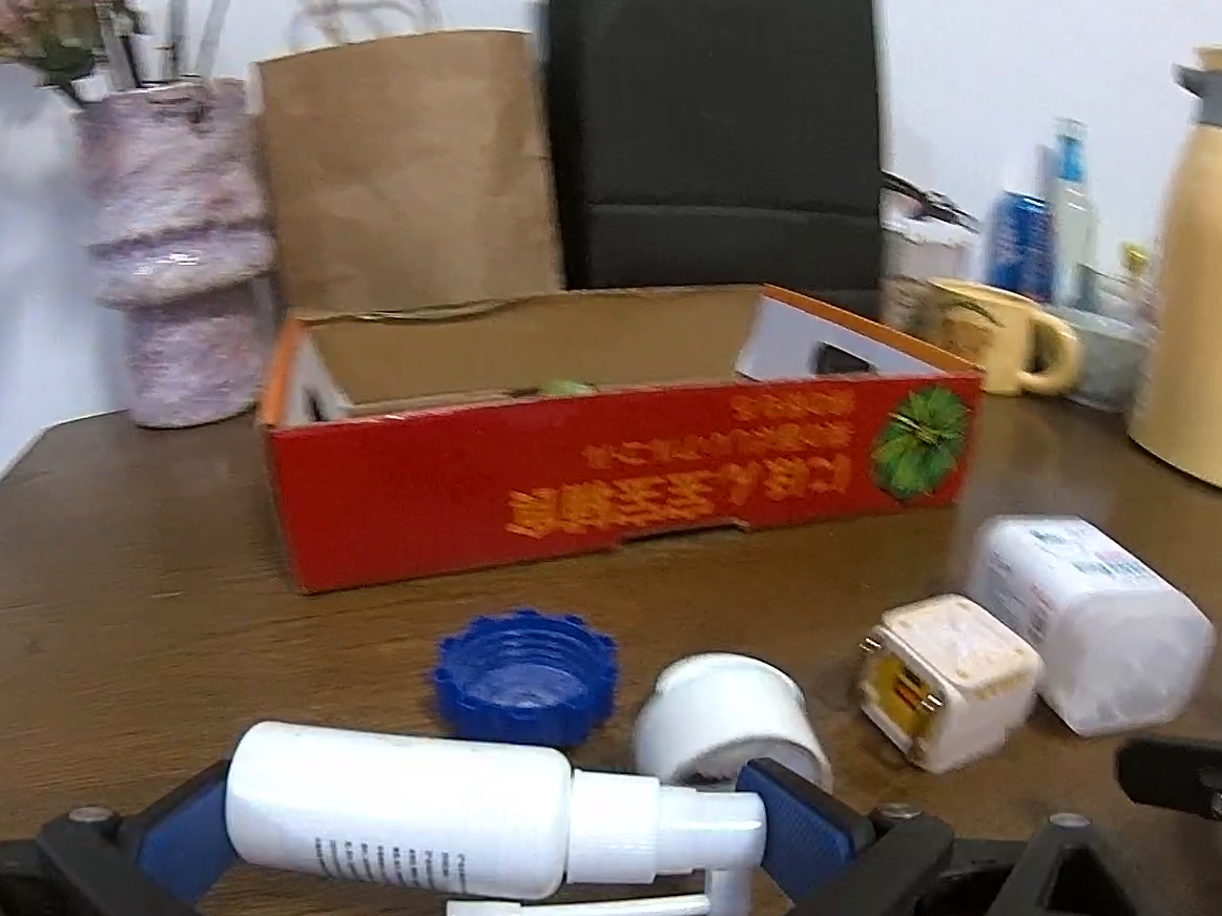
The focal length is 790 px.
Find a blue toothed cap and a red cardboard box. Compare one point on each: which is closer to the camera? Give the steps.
Blue toothed cap: pixel (529, 678), depth ≈ 23.3 cm
Red cardboard box: pixel (423, 450), depth ≈ 28.3 cm
Comparison: 23.3 < 28.3
Answer: blue toothed cap
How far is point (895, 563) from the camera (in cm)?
30.5
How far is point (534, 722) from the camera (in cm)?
21.0
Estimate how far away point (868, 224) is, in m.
0.527
